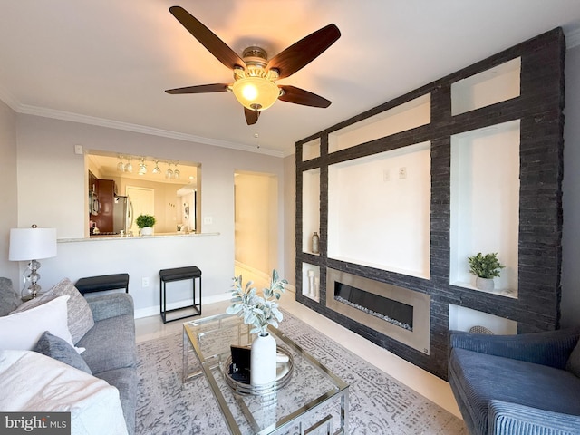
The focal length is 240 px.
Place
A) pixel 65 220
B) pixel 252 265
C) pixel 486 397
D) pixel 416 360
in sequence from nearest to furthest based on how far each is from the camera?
1. pixel 486 397
2. pixel 416 360
3. pixel 65 220
4. pixel 252 265

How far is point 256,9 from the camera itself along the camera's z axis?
1350 millimetres

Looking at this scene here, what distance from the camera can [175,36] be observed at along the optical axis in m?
1.56

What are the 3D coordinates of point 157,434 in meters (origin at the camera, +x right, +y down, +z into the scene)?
(-0.80, 1.32, 1.48)

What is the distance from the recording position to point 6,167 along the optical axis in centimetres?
235

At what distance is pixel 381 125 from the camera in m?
2.78

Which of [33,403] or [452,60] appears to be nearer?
[33,403]

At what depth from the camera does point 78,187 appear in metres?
2.86

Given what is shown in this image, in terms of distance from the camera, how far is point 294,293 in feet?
13.5

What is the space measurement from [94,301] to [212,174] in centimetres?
220

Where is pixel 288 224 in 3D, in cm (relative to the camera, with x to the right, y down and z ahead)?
(-2, 12, 439)

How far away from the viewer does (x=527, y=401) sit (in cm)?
117

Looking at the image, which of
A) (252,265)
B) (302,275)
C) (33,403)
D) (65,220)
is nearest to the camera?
(33,403)

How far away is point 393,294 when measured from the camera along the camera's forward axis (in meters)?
2.46

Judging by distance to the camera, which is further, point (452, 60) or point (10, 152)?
point (10, 152)

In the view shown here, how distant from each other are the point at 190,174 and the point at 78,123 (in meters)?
2.59

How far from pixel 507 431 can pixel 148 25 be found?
2705mm

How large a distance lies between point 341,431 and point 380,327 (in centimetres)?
144

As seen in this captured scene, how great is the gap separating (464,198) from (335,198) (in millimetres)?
1511

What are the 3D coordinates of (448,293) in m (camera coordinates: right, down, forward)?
(1.31, 0.63, 2.02)

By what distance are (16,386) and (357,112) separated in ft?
10.2

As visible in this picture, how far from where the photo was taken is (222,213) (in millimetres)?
3846
